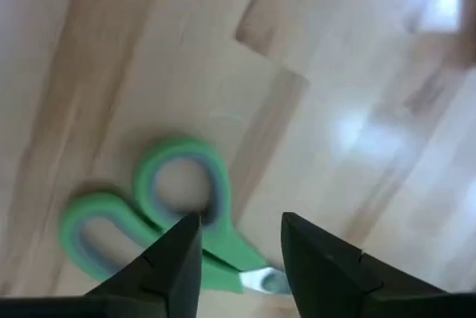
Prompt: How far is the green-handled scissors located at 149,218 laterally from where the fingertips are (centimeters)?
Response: Left 4.1 cm

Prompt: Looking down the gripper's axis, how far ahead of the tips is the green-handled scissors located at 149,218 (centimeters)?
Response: 2.9 cm

